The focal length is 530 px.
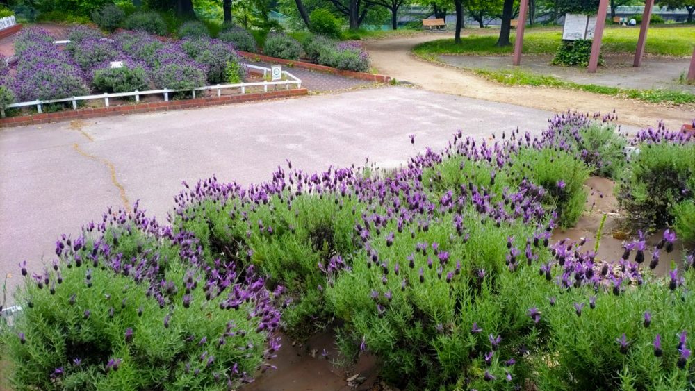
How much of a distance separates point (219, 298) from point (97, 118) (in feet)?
34.5

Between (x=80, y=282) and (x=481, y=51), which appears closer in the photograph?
(x=80, y=282)

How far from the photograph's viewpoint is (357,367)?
341 centimetres

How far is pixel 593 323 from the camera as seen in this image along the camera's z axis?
230 centimetres

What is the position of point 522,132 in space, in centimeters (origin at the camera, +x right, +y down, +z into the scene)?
(339, -121, 1033)

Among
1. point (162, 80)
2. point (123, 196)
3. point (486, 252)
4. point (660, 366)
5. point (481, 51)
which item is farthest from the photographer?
point (481, 51)

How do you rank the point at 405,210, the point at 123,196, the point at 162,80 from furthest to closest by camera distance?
the point at 162,80 → the point at 123,196 → the point at 405,210

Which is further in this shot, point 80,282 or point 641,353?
point 80,282

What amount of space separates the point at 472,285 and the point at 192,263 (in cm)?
187

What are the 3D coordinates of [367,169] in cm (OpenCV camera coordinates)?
(20, -26, 530)

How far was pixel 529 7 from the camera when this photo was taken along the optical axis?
51062mm

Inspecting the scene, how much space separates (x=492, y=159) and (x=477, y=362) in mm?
3511

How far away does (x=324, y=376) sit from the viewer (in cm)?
336

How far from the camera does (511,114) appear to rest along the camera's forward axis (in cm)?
1217

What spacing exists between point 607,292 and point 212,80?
14.8 metres

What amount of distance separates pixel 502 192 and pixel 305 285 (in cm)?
200

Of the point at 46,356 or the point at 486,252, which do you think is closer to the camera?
the point at 46,356

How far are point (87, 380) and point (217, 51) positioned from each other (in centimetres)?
1509

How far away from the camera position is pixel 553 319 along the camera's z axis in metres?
2.46

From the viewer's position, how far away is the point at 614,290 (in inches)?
99.3

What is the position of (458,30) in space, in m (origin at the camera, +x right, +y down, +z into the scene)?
(6.12, -9.14, 29.44)

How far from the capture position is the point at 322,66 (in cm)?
1870

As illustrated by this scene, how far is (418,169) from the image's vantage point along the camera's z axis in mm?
5438
